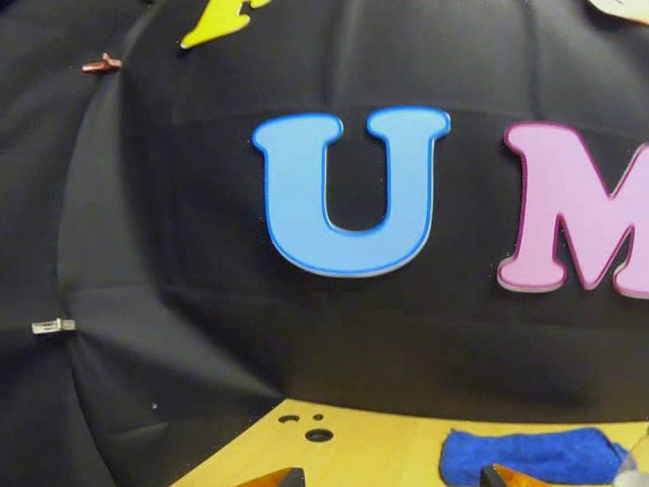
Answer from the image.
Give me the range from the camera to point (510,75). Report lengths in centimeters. 48 centimeters
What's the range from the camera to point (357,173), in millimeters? 587 millimeters
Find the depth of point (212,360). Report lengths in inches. 29 inches
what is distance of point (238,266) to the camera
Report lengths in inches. 27 inches
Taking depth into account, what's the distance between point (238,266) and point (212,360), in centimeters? 26 centimeters
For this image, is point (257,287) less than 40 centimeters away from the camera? no
